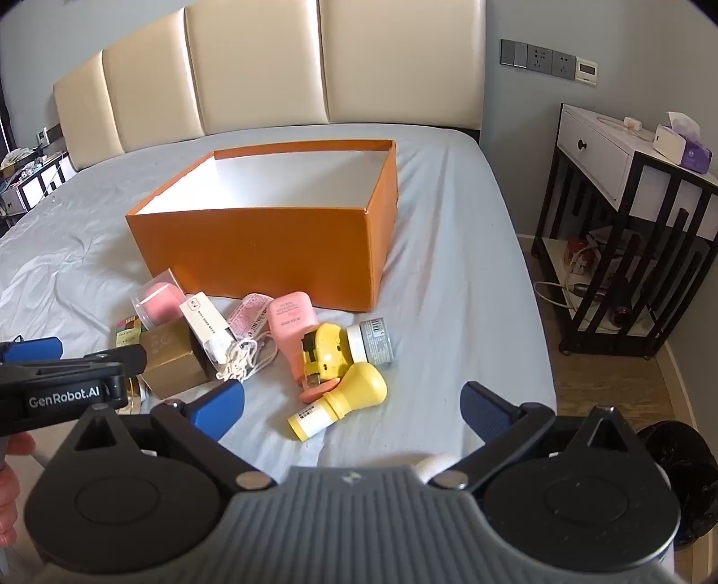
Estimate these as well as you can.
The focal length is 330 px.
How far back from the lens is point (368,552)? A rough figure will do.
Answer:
About 4 cm.
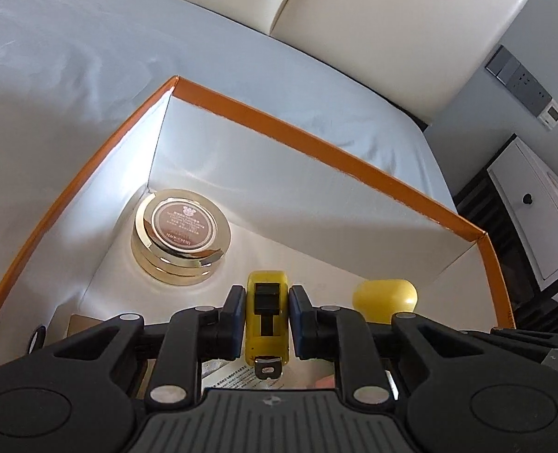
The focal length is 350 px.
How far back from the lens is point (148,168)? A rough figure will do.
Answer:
About 27 cm.
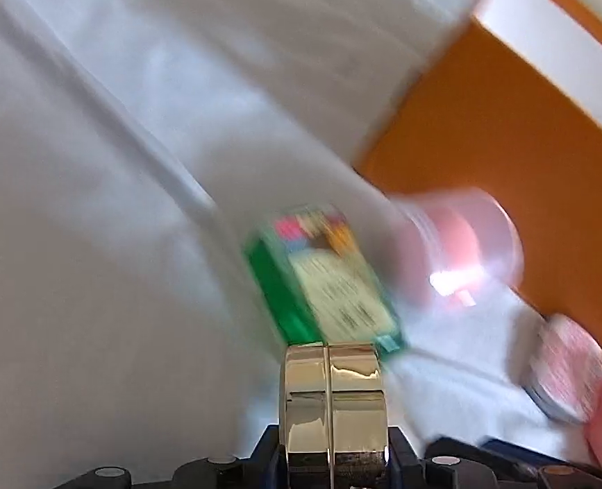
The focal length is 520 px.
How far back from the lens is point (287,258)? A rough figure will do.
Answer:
About 22 cm.
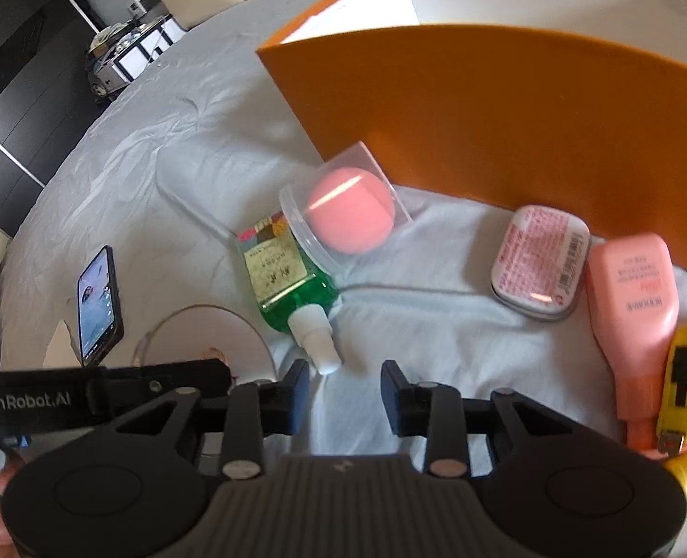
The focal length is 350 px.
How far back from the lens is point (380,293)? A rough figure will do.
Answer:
About 20 cm.
